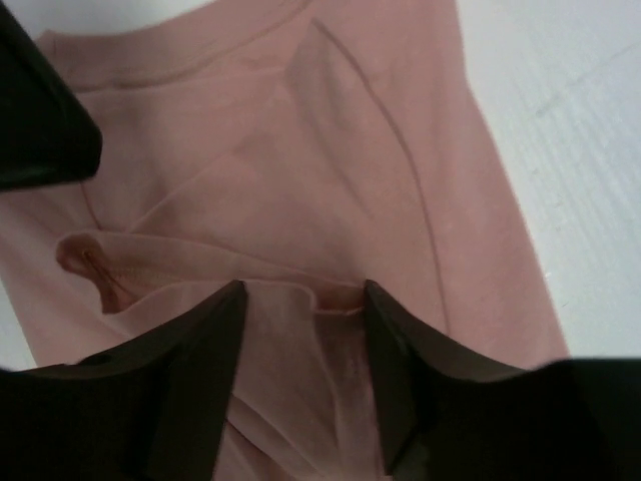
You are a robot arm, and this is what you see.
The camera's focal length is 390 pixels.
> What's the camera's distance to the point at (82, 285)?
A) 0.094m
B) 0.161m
B)
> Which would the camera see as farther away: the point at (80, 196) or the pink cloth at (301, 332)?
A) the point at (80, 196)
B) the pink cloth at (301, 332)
A)
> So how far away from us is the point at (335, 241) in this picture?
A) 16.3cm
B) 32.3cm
A)
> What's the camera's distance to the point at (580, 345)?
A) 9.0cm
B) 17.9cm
B)
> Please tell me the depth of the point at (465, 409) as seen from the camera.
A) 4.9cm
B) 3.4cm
A)
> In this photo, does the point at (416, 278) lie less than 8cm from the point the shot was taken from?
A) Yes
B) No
B)
